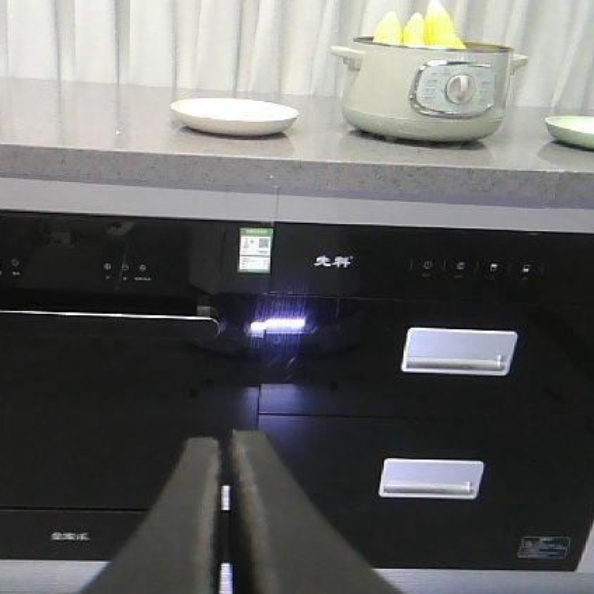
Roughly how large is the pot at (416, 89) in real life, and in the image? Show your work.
Actual size ≈ 23.1 cm
Endpoints: (347, 85), (506, 95)
Size in pixels = √((506 - 347)² + (95 - 85)²) = 159 px
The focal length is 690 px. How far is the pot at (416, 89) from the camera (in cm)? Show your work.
Depth = focal length · actual size / size in pixels = 690 · 23.1 / 159 = 100.2 cm
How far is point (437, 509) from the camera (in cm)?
117.7
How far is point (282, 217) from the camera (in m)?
0.94
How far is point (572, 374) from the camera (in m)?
1.06
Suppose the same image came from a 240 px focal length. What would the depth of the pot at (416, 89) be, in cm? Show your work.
Depth = focal length · actual size / size in pixels = 240 · 23.1 / 159 = 34.9 cm
